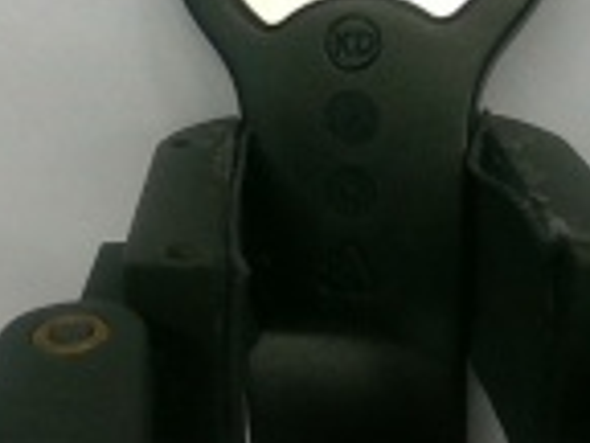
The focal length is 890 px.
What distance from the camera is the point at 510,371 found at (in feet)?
0.275

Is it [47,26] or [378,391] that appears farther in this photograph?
[47,26]

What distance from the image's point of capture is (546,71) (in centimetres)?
10.5

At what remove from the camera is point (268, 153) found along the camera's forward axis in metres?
0.089

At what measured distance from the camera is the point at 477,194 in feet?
0.286

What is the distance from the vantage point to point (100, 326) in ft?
0.236

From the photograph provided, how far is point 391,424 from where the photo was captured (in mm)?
92

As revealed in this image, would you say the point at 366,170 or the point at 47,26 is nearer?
the point at 366,170

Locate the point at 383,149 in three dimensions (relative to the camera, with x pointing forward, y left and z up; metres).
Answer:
(0.087, -0.009, 0.007)

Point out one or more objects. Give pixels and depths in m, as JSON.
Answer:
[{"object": "black bottle opener", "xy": [358, 112], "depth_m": 0.087}]

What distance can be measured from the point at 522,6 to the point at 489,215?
0.068 feet

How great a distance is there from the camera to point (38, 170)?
11.5cm

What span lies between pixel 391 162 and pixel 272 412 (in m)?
0.029

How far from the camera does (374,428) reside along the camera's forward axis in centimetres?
9.2

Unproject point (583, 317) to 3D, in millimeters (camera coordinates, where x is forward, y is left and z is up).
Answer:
(73, -24, -8)

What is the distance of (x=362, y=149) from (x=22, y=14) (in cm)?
5.2
